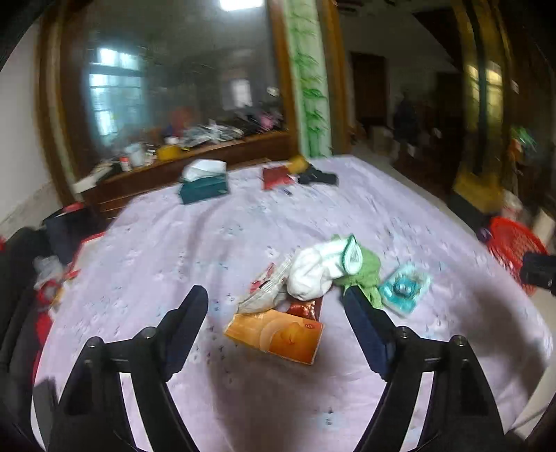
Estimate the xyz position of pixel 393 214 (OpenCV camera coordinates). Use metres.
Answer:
(0.245, -0.036, 0.403)

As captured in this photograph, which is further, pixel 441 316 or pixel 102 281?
pixel 102 281

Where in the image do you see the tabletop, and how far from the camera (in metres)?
(208,243), 0.395 metres

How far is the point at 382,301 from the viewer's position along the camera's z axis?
234mm

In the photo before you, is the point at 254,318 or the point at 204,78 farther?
the point at 204,78

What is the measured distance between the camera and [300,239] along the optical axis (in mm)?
377

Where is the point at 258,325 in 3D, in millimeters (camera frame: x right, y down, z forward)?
(-20, 100, 212)

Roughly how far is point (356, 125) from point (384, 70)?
62.70 inches

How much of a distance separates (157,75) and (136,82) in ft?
0.423

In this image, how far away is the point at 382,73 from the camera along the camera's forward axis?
3.346 m

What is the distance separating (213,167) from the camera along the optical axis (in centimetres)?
55.8

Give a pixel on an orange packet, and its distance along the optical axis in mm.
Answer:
[274, 335], 203 mm

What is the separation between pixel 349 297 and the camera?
0.328 ft

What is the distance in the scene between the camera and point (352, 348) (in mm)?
201

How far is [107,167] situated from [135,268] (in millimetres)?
849

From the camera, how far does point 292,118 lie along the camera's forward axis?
0.849 meters

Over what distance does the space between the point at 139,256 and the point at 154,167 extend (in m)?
0.591

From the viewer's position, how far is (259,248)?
1.218ft

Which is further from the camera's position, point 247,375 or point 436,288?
point 436,288
